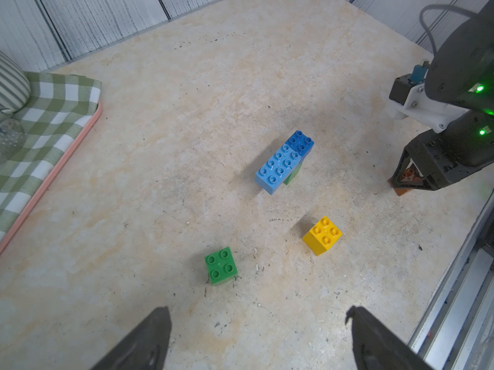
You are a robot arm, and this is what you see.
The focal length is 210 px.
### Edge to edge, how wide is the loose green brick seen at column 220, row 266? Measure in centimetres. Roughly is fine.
Maybe 3 cm.

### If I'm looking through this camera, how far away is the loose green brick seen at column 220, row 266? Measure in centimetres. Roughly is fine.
Estimated at 24 cm.

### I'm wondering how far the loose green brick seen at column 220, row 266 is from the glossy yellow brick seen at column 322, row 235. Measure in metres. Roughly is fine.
My estimate is 0.13 m.

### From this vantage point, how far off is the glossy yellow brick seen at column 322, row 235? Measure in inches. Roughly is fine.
Approximately 10 in.

